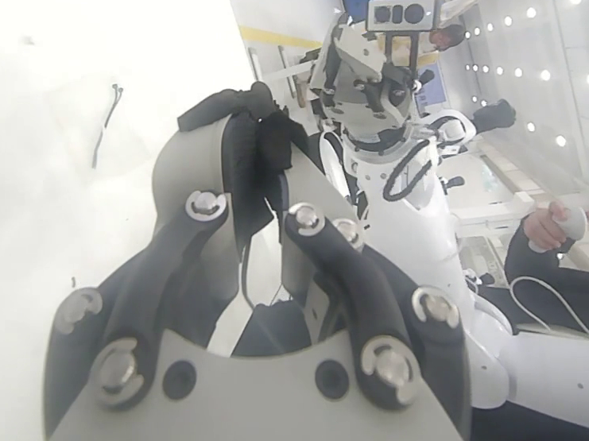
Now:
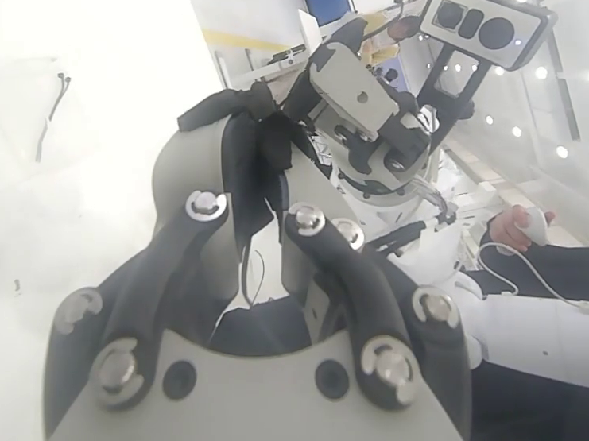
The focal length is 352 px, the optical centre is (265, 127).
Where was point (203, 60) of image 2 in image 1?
[241, 65]
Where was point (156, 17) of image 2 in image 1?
[200, 24]
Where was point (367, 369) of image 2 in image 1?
on the gripper
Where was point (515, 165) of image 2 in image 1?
[557, 176]
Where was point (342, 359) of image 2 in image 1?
on the gripper
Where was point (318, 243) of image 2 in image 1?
on the gripper
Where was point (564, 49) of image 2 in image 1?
out of view
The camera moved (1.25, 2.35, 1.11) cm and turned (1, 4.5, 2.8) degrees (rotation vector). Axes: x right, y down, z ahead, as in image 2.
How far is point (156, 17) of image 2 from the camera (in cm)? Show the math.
Match in image 1: (200, 24)
Lens distortion: small
Without the rotation = (200, 24) rotated by (-1, -4.5, -2.8) degrees = (166, 33)
Disparity in y = 33 - 17 = 16 px
Pixels from centre = 33 - 127 = -94 px
Depth = (focal length · move down - pixels from centre · move ahead) / disparity = (352 · 2.35 - (-94) · 1.11) / 16 = (827.2 - (-104.34)) / 16 = 931.54 / 16 = 58.2 cm
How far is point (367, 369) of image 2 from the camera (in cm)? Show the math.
Match in image 1: it moves with the camera, so can't triangulate
Depth ≈ 5.7 cm
